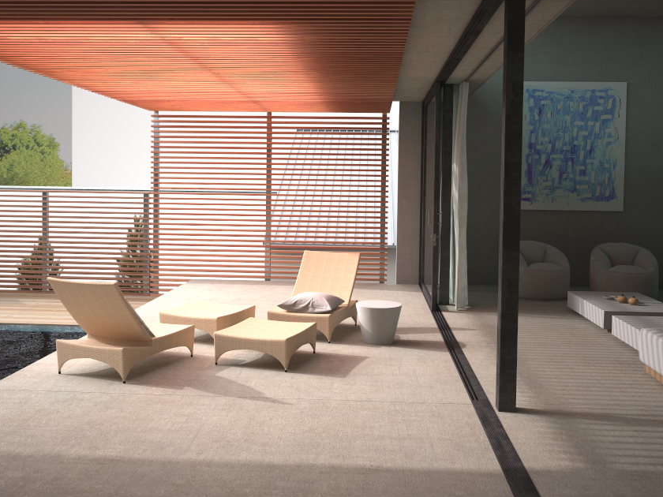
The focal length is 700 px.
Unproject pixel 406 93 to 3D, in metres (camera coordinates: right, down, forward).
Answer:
(1.11, -2.29, 10.16)

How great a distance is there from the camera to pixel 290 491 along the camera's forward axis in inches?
148

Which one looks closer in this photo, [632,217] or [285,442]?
[285,442]

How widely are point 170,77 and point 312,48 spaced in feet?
8.21

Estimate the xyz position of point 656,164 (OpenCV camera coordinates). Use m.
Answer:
(5.17, -1.34, 11.01)

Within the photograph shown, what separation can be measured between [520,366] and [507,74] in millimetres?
2742

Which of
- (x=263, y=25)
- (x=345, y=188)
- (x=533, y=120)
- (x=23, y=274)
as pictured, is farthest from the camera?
(x=345, y=188)

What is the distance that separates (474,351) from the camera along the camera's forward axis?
22.4ft

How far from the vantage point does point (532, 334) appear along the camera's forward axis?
7648 mm

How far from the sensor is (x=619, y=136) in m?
11.0

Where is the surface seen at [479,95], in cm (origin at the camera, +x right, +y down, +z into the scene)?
(238, -247, 1108)

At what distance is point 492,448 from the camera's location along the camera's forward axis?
4.40 meters

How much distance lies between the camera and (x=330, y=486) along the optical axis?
383 cm

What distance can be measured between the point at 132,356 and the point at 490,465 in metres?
3.02

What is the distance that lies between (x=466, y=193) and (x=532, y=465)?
5.27 meters

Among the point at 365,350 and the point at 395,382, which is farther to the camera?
the point at 365,350

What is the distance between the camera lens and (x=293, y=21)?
16.0 feet

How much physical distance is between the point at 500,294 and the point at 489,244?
648cm

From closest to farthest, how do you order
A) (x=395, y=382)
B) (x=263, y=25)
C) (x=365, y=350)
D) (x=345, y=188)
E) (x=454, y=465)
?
(x=454, y=465) → (x=263, y=25) → (x=395, y=382) → (x=365, y=350) → (x=345, y=188)

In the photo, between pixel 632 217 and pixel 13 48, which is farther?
pixel 632 217

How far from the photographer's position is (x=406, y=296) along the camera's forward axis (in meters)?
10.2

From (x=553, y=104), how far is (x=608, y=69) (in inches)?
40.7

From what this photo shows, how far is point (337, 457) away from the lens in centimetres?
423
